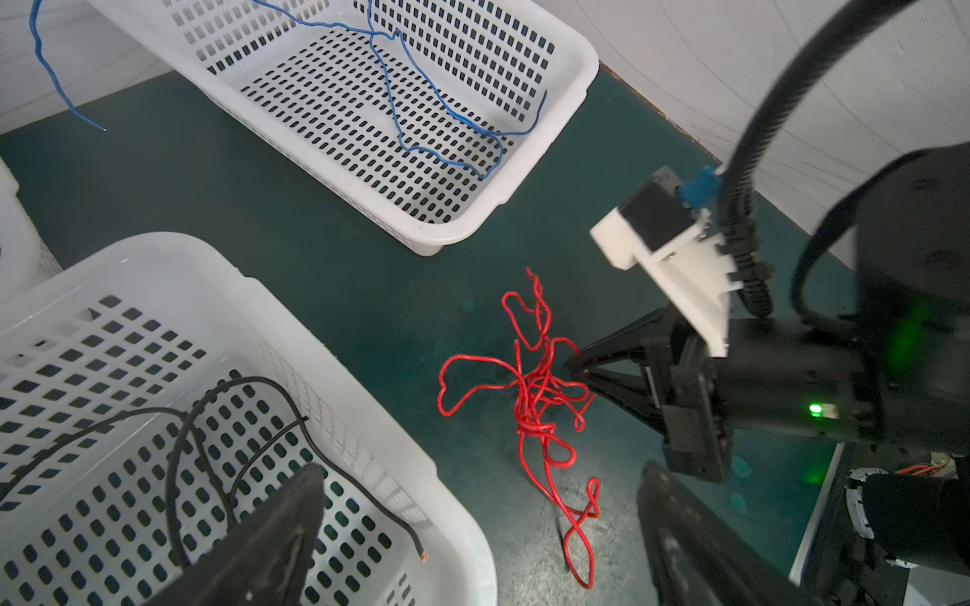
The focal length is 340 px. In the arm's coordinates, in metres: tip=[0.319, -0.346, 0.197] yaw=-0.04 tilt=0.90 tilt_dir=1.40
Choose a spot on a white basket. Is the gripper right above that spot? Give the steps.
White basket: pixel (149, 322)
Spot straight below the gripper: (446, 474)
Offset right in the image ≈ -0.182 m
Offset up in the image ≈ 0.079 m
Image right, in the arm's axes = (cos(yaw), sin(yaw)) = (cos(-0.04), sin(-0.04)) = (0.999, -0.040)
Image up, in the arm's axes = (-sin(yaw), cos(yaw)) = (0.040, 0.999)
Move = offset right * image right + offset up * image up = -0.182 * (0.999, -0.040) + 0.079 * (0.040, 0.999) = (-0.179, 0.086) m
New position = tip + move = (0.319, -0.346) + (-0.179, 0.086) = (0.140, -0.260) m
Distance to move = sqrt((-0.179)^2 + 0.086^2) = 0.199 m
Lined up (within 0.02 m)? 0.199 >= 0.02, so no
